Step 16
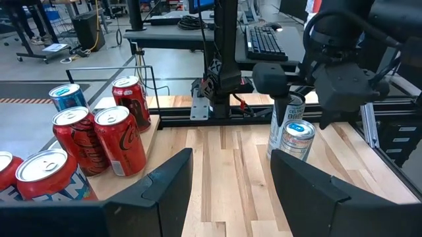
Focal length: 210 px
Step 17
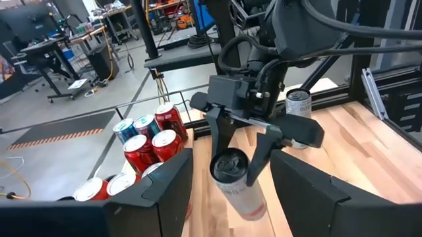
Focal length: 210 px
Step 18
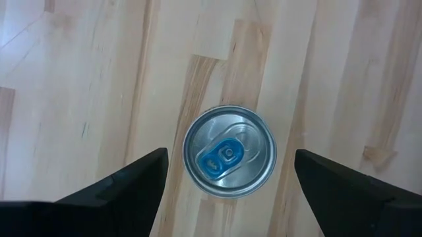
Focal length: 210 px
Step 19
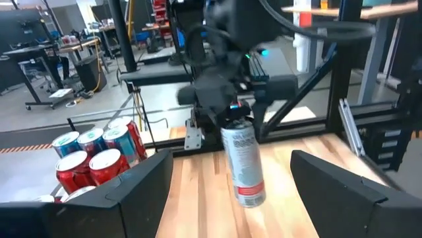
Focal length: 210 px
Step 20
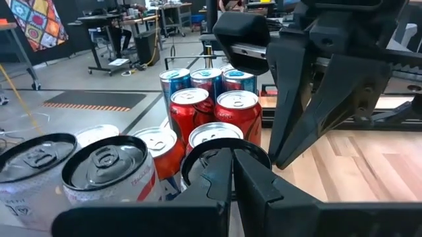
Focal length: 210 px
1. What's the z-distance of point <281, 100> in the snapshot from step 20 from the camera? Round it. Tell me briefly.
Approximately 0.15 metres.
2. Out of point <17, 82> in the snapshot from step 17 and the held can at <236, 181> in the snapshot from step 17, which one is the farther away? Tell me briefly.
Point <17, 82> in the snapshot from step 17, I'd say.
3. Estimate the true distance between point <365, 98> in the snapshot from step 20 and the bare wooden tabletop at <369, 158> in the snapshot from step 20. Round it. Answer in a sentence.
That's roughly 0.34 metres.
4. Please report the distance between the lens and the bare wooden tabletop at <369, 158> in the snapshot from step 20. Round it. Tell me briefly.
Approximately 0.40 metres.
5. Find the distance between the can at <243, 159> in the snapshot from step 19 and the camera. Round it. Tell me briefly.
Estimated at 0.34 metres.
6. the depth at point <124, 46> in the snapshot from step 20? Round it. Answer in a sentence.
I'd estimate 4.48 metres.
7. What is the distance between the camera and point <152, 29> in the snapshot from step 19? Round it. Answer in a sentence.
I'd say 5.86 metres.
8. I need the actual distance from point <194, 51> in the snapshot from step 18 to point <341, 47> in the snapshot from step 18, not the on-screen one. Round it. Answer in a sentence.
I'd say 0.17 metres.
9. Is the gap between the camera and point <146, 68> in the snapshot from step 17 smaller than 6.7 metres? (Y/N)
Y
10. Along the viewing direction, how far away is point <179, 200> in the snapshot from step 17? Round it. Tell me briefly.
Estimated at 0.08 metres.
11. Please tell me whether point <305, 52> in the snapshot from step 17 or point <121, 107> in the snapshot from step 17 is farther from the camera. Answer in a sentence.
The farther one is point <121, 107> in the snapshot from step 17.
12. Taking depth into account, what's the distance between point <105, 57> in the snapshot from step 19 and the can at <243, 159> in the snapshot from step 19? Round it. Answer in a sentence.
That's roughly 6.01 metres.
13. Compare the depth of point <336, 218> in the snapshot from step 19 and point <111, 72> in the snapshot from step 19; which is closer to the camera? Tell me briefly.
point <336, 218> in the snapshot from step 19
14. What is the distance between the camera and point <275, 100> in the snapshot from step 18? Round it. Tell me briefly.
0.25 metres.
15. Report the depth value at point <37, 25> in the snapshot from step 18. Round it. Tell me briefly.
About 0.24 metres from the camera.
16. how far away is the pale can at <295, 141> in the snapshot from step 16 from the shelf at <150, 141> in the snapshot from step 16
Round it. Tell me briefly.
Somewhere around 0.31 metres.
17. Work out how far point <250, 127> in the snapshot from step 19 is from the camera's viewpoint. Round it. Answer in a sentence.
I'd estimate 0.33 metres.
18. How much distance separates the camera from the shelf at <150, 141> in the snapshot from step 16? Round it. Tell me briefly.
About 0.49 metres.
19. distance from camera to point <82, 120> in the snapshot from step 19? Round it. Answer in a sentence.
Point <82, 120> in the snapshot from step 19 sits about 3.06 metres away.
